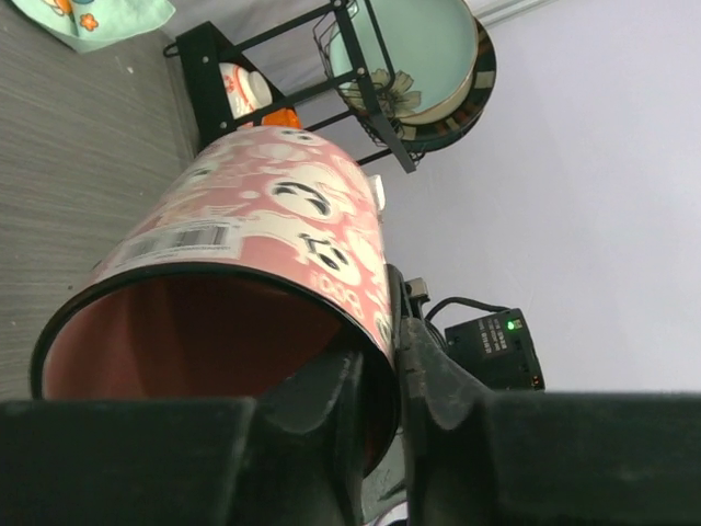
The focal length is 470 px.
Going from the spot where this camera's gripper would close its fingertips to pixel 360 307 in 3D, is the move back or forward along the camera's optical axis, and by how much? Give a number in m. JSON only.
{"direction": "back", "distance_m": 0.035}

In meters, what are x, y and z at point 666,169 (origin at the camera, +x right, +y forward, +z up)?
(0.537, 0.757, 0.160)

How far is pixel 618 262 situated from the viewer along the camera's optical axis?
77.0 centimetres

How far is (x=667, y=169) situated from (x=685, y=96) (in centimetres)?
12.8

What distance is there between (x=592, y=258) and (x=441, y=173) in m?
0.30

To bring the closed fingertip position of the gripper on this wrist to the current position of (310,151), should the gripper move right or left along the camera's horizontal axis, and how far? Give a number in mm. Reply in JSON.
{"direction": "left", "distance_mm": 24}

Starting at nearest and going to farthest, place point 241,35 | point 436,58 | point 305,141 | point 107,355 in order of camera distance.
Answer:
1. point 107,355
2. point 305,141
3. point 436,58
4. point 241,35

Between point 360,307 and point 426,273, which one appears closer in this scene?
point 360,307

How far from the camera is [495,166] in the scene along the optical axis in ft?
2.75

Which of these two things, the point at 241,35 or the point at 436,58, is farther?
the point at 241,35

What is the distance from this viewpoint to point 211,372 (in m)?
0.16

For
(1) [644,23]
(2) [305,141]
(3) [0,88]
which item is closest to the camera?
(2) [305,141]

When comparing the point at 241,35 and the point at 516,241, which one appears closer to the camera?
the point at 241,35

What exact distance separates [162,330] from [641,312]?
0.82 metres

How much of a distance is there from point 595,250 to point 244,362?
77.0 cm

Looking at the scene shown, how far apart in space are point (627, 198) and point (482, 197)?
245 millimetres

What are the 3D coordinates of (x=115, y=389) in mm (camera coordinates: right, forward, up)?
(-64, 134, -35)

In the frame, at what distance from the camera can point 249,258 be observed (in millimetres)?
102

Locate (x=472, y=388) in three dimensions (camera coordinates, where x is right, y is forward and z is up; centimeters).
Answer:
(2.3, 8.6, -2.3)

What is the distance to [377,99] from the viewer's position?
556 millimetres

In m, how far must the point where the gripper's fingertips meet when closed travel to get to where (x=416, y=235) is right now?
0.73

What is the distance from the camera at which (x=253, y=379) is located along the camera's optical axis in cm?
16.5

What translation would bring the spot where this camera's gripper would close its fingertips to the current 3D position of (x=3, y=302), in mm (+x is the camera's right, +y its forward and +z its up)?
(-239, 182, -8)

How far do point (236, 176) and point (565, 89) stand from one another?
0.84 meters

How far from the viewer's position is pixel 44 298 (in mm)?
359

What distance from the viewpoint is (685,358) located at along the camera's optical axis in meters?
0.73

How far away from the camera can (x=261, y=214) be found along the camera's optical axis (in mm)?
119
